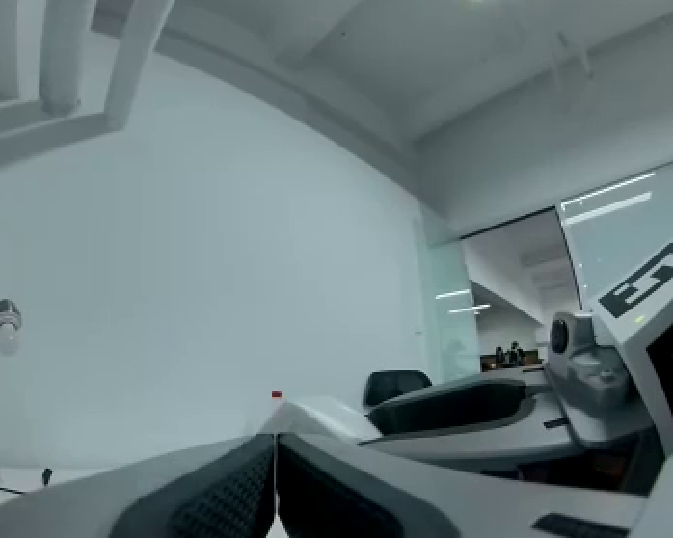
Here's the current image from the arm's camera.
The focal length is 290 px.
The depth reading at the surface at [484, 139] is 259.0 cm.
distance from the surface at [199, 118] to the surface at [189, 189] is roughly 37.6 cm
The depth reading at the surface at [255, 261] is 109.5 cm.
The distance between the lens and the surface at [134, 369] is 67.2 cm.
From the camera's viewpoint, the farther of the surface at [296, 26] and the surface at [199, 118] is the surface at [296, 26].
